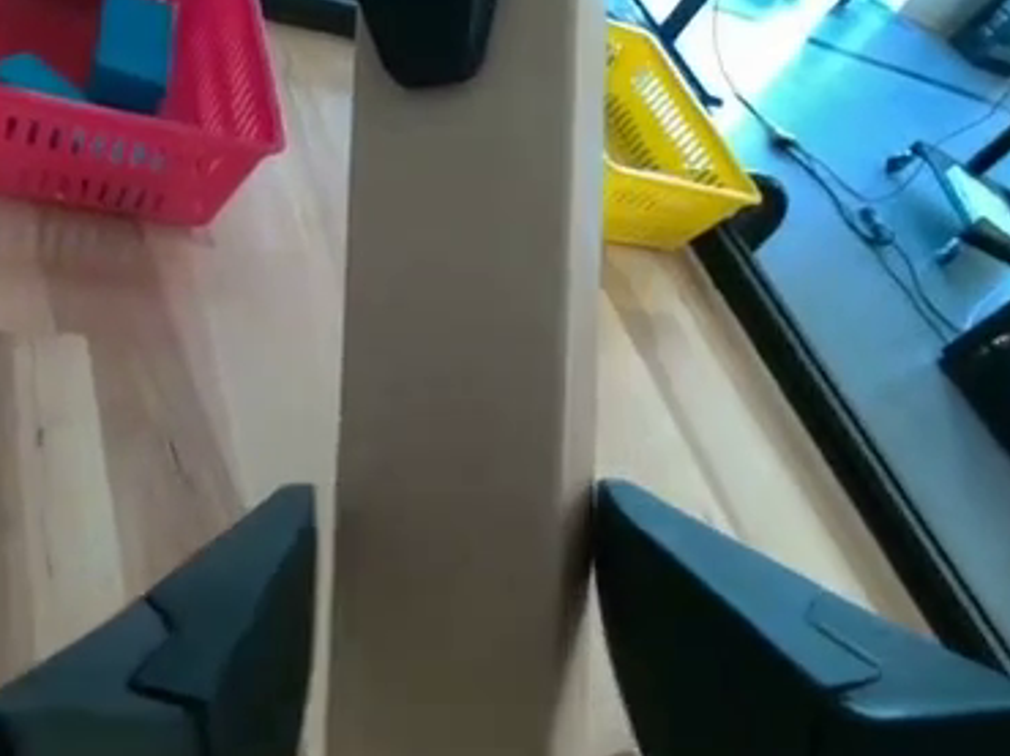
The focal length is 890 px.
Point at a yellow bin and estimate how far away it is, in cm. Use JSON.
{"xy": [681, 186], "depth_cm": 45.2}
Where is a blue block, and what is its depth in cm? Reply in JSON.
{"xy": [135, 39], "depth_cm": 37.1}
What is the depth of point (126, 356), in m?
0.31
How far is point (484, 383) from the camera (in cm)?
9.7
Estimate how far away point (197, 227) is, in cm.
36.1
